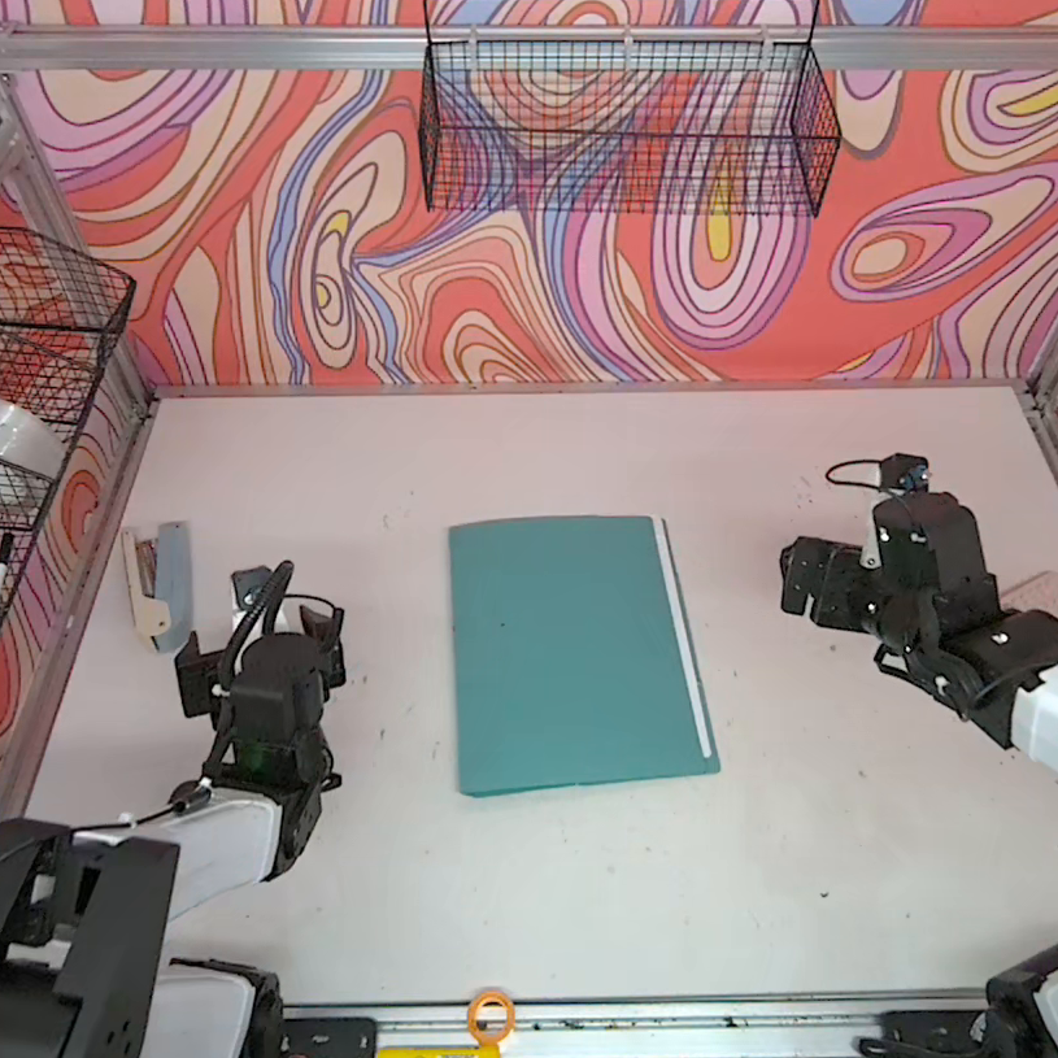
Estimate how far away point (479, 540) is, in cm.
108.8
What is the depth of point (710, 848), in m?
0.87
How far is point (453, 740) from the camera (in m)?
0.92
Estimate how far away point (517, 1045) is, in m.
0.76
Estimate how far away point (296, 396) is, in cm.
128.9
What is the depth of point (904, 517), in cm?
65.2
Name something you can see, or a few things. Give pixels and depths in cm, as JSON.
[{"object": "teal folder", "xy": [579, 658], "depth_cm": 97.9}, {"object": "white tape roll", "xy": [16, 432], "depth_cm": 77.2}, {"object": "orange ring", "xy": [484, 997], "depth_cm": 77.4}]
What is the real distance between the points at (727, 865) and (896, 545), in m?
0.38
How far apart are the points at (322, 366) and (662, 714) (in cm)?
63.9
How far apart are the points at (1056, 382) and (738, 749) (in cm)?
70.2
